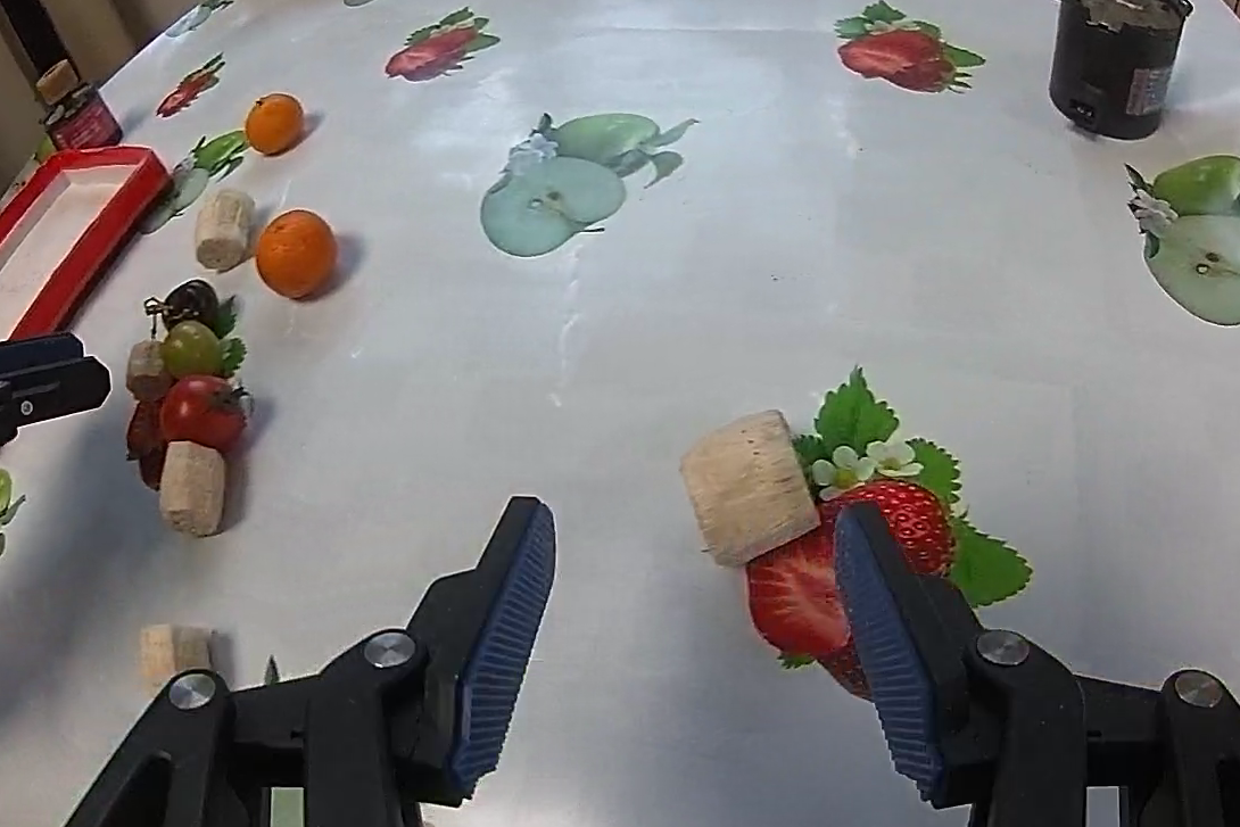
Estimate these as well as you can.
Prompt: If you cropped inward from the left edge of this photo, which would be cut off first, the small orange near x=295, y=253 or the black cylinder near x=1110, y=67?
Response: the small orange

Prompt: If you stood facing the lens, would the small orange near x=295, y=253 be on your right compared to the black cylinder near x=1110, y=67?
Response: yes

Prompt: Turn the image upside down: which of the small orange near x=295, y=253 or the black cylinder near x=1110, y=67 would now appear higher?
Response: the small orange

